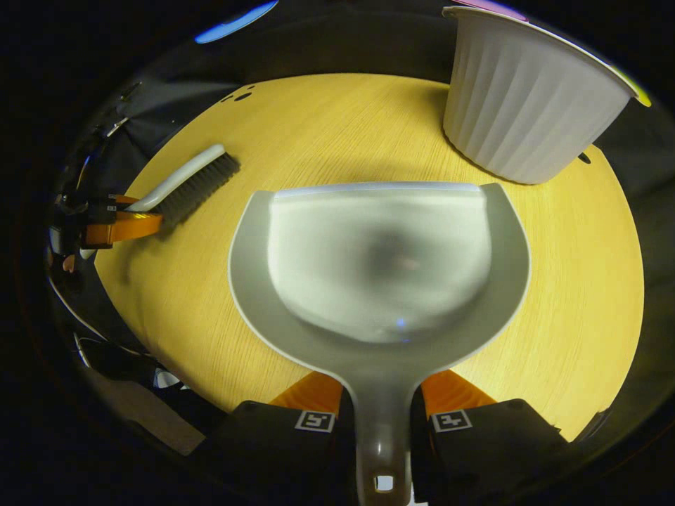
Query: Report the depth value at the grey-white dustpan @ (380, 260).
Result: The camera is 17.0 centimetres from the grey-white dustpan @ (380, 260).
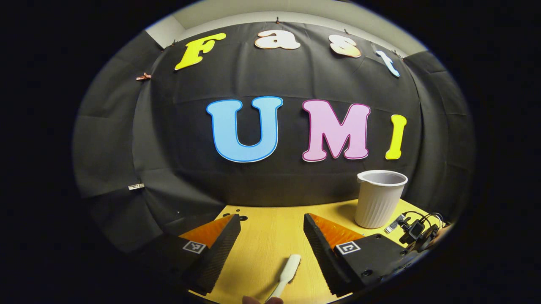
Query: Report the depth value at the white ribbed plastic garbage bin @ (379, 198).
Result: The camera is 35.3 centimetres from the white ribbed plastic garbage bin @ (379, 198).
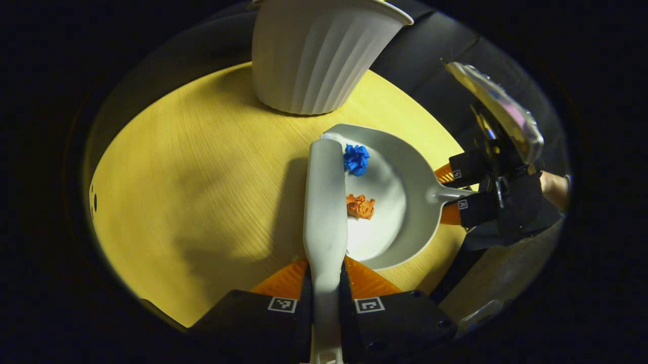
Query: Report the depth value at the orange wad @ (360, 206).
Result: The camera is 19.1 centimetres from the orange wad @ (360, 206).
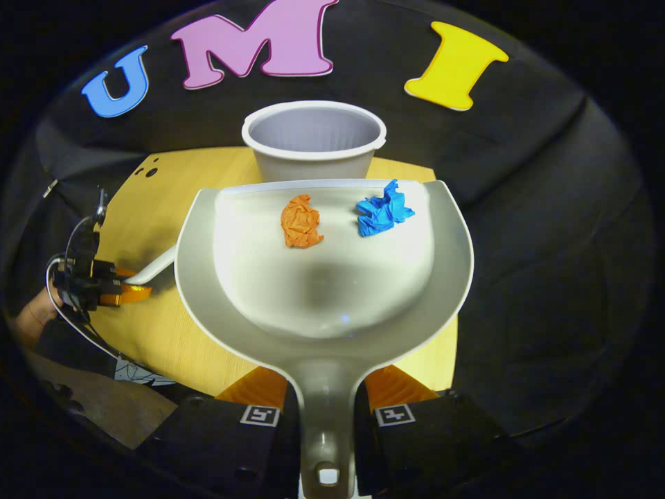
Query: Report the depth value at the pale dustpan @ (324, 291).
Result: The camera is 16.5 centimetres from the pale dustpan @ (324, 291).
